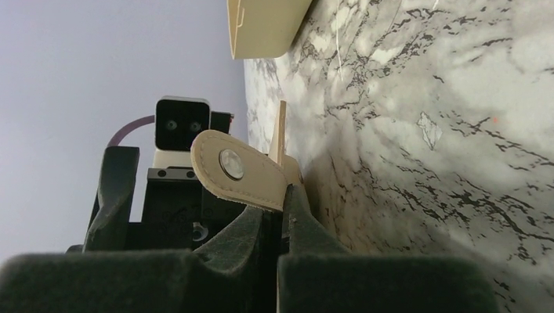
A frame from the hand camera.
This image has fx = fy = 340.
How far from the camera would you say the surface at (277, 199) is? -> The camera is 11.6 centimeters from the surface at (277, 199).
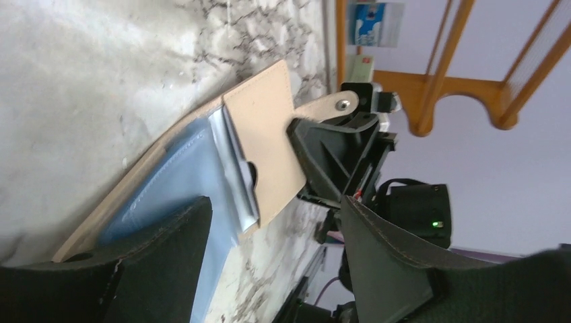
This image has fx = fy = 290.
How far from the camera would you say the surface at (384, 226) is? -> The camera is 10.0 centimeters from the surface at (384, 226).
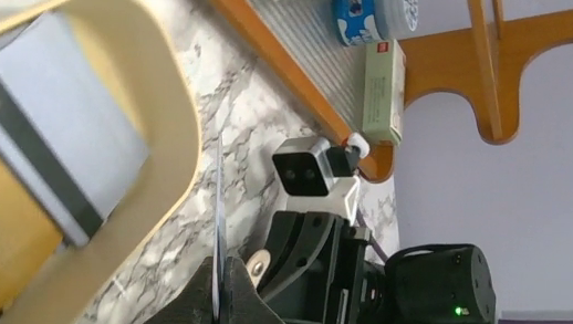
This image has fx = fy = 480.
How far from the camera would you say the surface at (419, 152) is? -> The camera is 75.9 centimeters from the surface at (419, 152).
